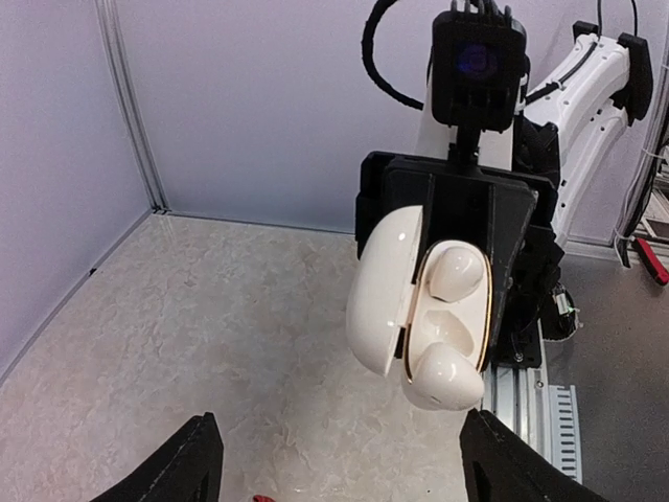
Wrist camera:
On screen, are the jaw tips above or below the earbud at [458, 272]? below
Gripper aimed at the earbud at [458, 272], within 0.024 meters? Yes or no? no
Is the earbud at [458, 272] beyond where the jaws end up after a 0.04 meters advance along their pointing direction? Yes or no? no
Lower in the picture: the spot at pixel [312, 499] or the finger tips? the spot at pixel [312, 499]
